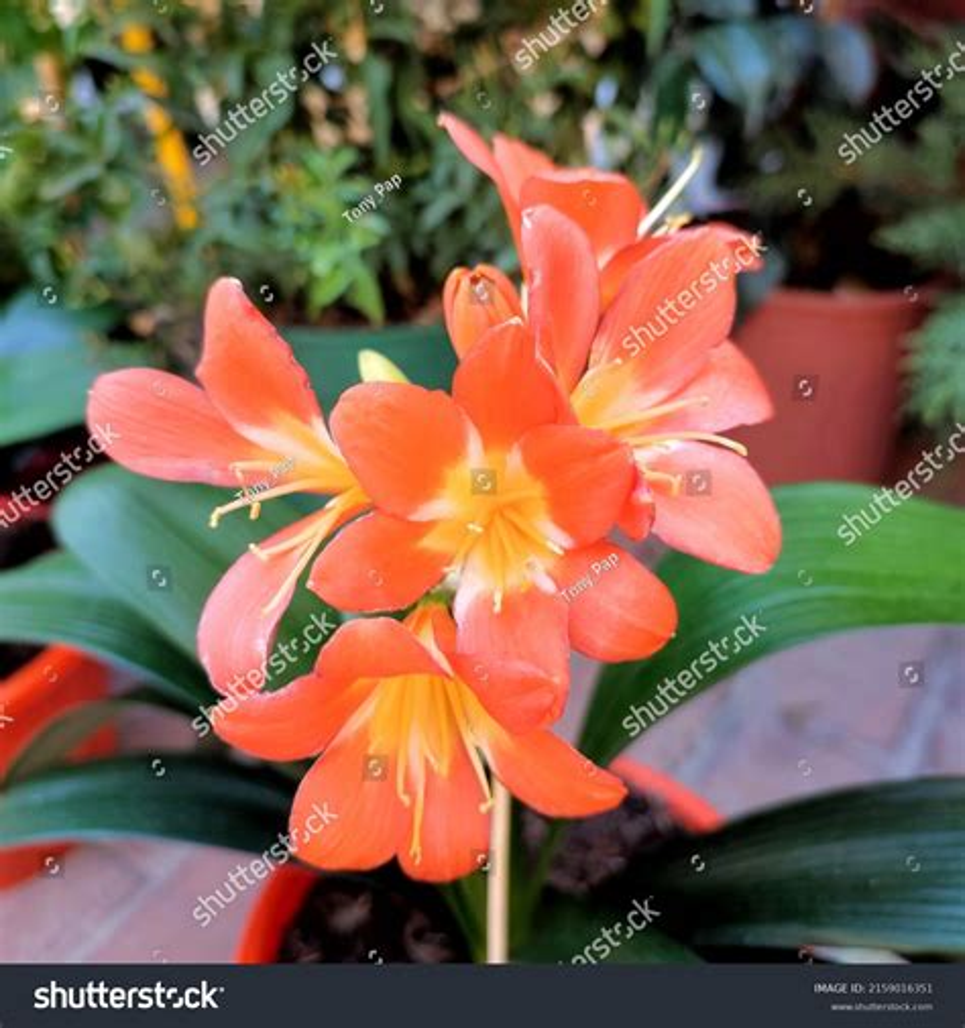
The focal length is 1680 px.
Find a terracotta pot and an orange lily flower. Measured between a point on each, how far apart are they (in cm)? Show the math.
Terracotta pot: pixel (300, 880), depth ≈ 56.1 cm
Orange lily flower: pixel (412, 748), depth ≈ 41.0 cm
Difference across the image ≈ 7.9 cm
Depth difference = 56.1 − 41.0 = 15.1 cm
Total distance = √(difference across the image² + depth difference²) = √(7.9² + 15.1²) = 17.0 cm
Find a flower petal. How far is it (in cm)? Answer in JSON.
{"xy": [322, 691], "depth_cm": 37.7}
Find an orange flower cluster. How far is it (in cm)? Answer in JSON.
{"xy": [469, 514], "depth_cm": 38.6}
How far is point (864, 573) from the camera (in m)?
0.487
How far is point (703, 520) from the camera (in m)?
0.407
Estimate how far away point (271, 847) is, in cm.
53.0
